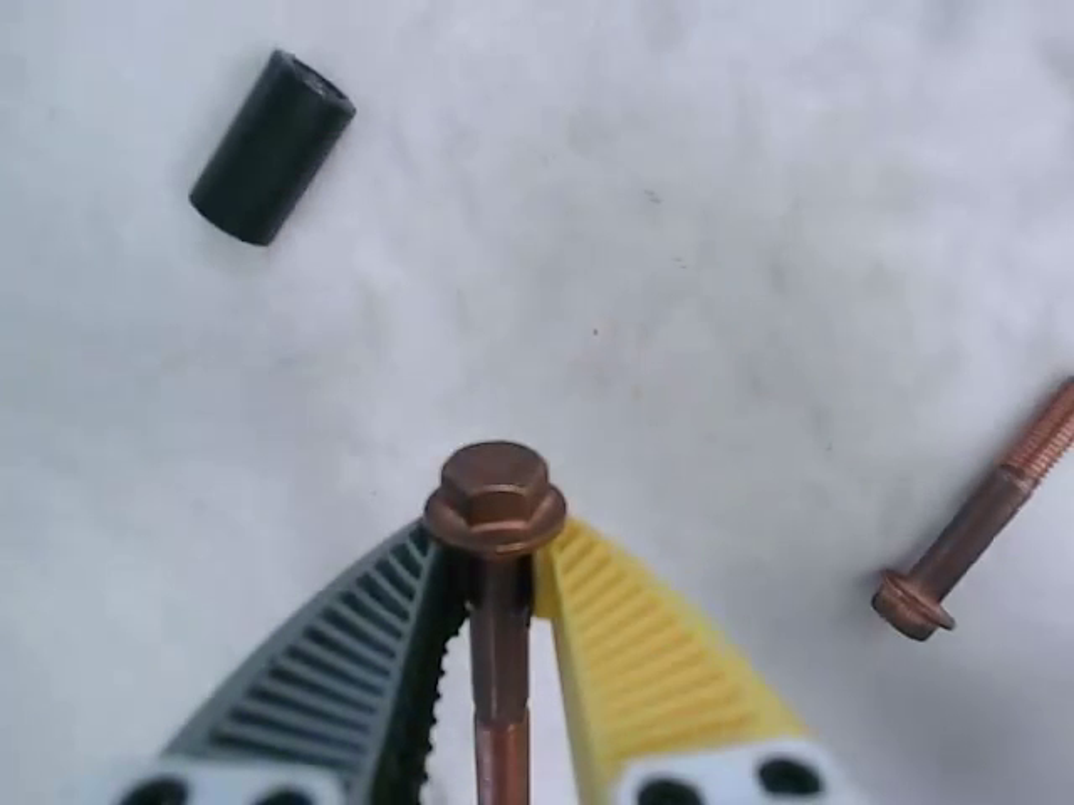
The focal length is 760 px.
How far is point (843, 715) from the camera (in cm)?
21.4
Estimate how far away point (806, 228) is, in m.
0.18
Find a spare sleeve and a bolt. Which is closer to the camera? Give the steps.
Spare sleeve: pixel (272, 146), depth ≈ 16.6 cm
Bolt: pixel (490, 500), depth ≈ 11.5 cm
Comparison: 11.5 < 16.6
Answer: bolt
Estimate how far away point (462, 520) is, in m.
0.12
